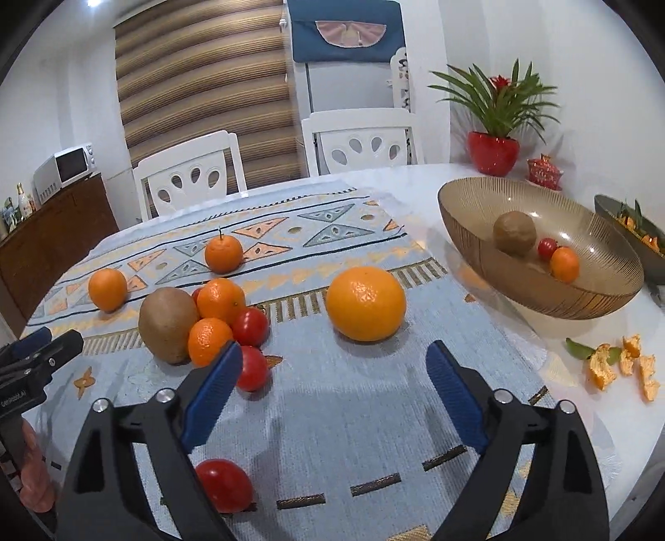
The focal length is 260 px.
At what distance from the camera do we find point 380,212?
356 mm

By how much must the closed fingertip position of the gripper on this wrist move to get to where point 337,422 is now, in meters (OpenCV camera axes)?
(0.001, 0.051, 0.006)

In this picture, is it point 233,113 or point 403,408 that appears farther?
point 233,113

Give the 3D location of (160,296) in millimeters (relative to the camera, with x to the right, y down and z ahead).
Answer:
(-135, 17, 168)

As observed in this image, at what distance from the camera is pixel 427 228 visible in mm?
319

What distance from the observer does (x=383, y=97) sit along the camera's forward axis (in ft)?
3.285

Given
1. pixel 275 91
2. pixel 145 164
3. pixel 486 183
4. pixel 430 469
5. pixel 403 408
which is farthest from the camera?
pixel 275 91

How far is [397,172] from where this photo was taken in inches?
23.34

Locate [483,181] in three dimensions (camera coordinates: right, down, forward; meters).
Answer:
(0.213, -0.132, 0.300)

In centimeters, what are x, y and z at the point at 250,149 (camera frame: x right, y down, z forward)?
(-58.4, -89.2, 160.4)

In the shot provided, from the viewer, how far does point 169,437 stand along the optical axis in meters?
0.048

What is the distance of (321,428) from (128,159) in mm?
2169

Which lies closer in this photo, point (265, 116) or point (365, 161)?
point (365, 161)

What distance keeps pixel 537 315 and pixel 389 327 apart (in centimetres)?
15.5

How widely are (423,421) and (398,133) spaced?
2.602 feet

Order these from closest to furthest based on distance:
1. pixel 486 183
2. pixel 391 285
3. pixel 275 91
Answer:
pixel 391 285 < pixel 486 183 < pixel 275 91

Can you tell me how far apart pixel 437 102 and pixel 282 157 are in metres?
1.321

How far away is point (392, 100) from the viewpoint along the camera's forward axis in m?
1.013

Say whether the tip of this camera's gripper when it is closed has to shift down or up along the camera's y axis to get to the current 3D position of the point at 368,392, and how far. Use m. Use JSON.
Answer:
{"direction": "down", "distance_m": 0.038}

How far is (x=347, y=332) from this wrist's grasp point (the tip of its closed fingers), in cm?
4.4

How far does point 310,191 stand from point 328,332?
14.27 inches

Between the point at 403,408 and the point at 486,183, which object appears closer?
the point at 403,408

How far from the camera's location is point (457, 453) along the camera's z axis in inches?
4.14

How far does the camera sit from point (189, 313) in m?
0.173

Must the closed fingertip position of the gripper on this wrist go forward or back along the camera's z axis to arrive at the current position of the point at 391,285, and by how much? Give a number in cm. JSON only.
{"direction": "forward", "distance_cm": 4.0}

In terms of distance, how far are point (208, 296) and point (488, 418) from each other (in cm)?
19.9

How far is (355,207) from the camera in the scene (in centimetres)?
37.2
